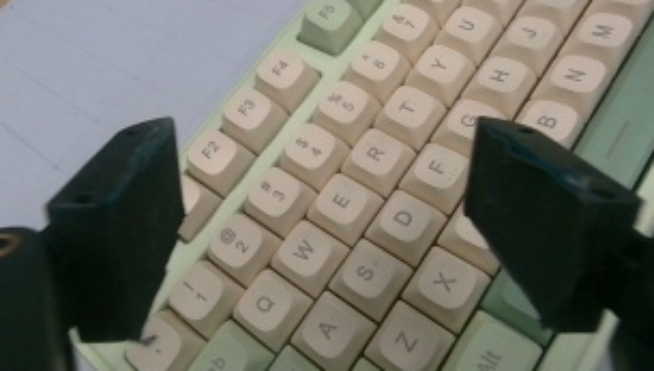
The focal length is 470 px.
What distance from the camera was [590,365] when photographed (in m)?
0.119

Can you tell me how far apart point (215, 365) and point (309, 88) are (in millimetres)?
95

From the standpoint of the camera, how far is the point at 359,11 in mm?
172

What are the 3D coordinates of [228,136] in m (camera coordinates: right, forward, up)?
(-0.034, 0.158, 0.017)

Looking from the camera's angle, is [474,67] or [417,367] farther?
[474,67]

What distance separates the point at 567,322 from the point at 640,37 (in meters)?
0.115

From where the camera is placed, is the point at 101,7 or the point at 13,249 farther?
the point at 101,7

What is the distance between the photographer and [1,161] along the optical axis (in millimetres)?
231

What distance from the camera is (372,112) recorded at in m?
0.154

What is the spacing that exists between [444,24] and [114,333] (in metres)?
0.140

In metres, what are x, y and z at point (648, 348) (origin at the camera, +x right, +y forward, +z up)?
(0.045, 0.068, -0.023)

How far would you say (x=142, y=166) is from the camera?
0.273 feet

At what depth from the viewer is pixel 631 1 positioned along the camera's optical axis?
0.151m

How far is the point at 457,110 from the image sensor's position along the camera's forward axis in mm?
147

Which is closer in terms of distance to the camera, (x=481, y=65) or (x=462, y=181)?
(x=462, y=181)

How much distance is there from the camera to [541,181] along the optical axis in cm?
8.5

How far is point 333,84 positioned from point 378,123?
0.020 metres

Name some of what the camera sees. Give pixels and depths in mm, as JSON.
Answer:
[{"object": "keyboard", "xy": [404, 170], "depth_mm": 146}]
